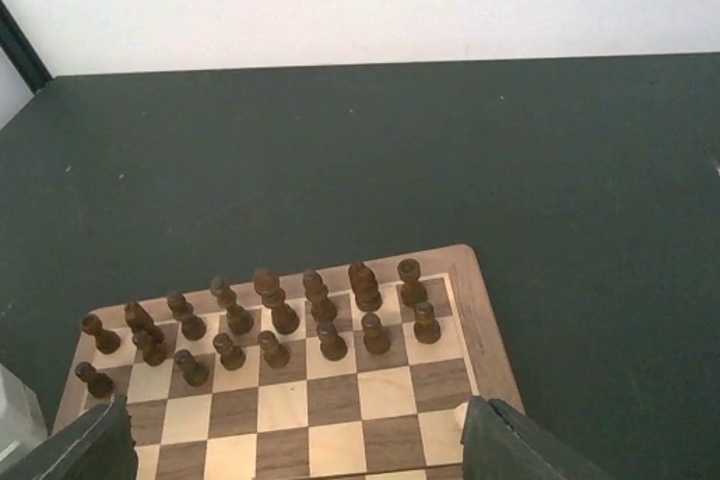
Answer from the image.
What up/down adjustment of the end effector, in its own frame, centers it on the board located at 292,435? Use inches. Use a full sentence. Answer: The up/down move of the end effector in its own frame that lines it up with the board located at 292,435 is 6.3 in down.
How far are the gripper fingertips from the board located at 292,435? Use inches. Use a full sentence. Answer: Distance from the claw tips to the board located at 292,435 is estimated at 8.9 in.
